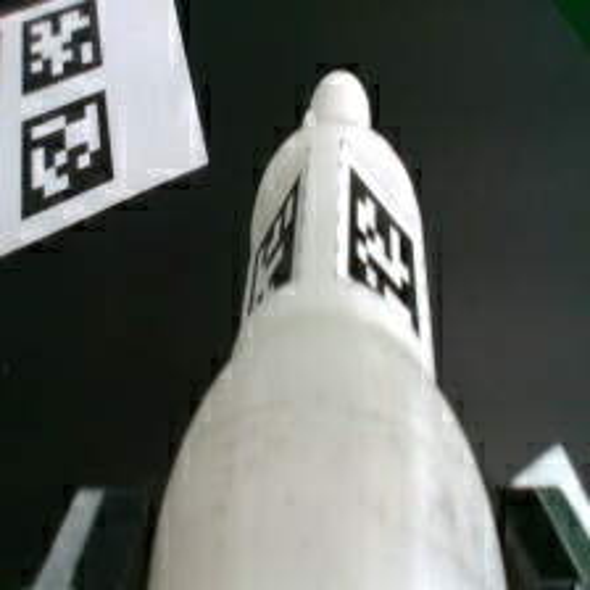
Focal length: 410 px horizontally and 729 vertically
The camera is 16.4 centimetres above the tabletop.
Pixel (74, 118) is 0.0 centimetres above the tabletop.
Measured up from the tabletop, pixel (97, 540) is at 9.2 centimetres.
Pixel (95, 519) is 9.1 centimetres above the tabletop.
